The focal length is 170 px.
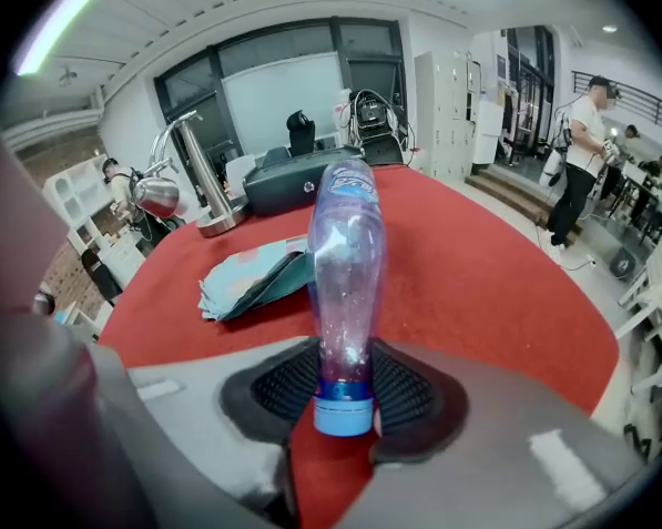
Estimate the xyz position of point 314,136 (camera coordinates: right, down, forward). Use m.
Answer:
(-0.165, -1.130, 1.263)

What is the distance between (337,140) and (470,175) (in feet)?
7.415

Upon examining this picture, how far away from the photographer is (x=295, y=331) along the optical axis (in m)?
0.139

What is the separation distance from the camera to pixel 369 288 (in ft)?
0.345

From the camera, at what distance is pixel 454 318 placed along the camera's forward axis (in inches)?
4.43

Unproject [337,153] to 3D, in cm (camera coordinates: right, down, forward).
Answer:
(1.1, -23.7, 31.6)

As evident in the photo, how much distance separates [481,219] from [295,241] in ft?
0.895

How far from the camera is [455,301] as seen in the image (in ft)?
0.401

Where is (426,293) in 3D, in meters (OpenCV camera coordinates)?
(0.085, 0.027, 0.135)

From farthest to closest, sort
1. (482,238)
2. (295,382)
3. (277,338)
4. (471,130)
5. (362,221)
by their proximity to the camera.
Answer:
(471,130)
(482,238)
(277,338)
(362,221)
(295,382)

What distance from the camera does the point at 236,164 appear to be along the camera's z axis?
1.834 metres

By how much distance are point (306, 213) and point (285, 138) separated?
8.387 ft

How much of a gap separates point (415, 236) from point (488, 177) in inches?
125.61

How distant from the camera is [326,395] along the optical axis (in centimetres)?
8.7

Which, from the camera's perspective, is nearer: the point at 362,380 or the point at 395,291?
the point at 362,380

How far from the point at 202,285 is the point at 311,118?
2.749 metres

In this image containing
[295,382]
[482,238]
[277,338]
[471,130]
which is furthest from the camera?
[471,130]

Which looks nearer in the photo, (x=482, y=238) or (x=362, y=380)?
(x=362, y=380)

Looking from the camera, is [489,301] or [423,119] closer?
[489,301]

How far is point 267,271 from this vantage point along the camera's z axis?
0.175 meters

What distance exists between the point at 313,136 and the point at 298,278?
62.80 inches

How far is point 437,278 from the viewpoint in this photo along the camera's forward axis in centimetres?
14.2

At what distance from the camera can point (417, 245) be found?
0.179 meters
